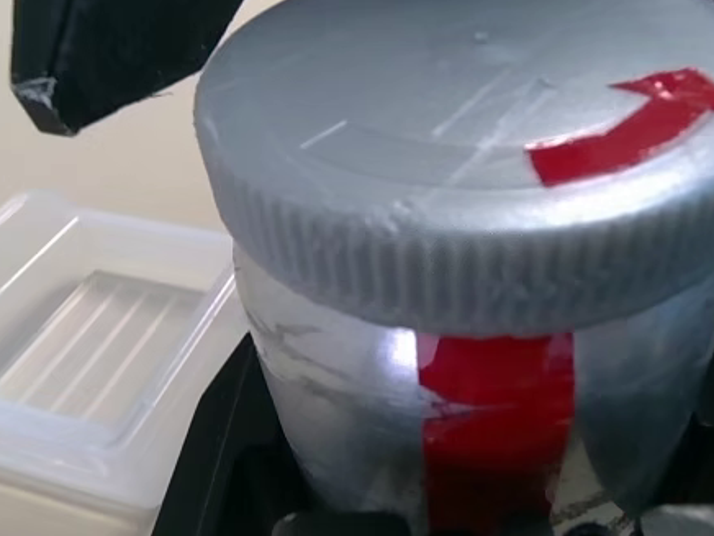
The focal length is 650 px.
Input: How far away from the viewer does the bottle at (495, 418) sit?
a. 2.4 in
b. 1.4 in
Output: a. 2.4 in
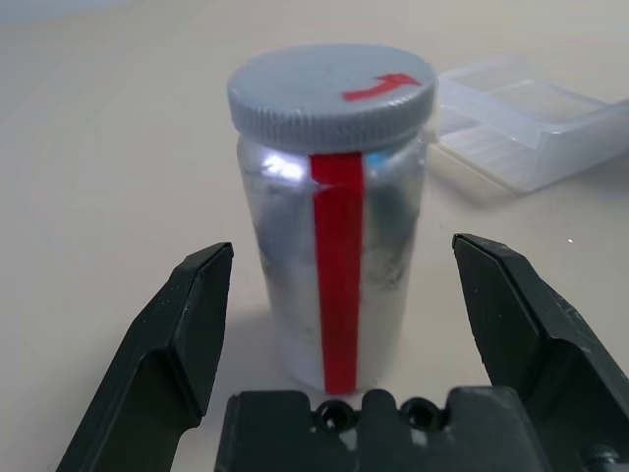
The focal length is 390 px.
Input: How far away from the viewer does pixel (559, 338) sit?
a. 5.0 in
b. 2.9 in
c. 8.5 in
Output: b. 2.9 in
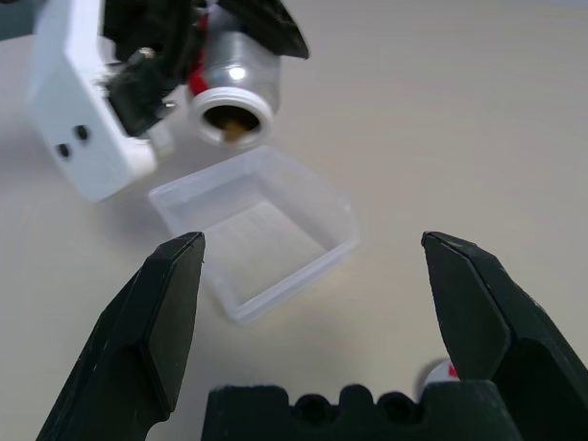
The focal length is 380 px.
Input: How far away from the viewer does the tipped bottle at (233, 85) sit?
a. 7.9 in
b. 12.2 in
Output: a. 7.9 in
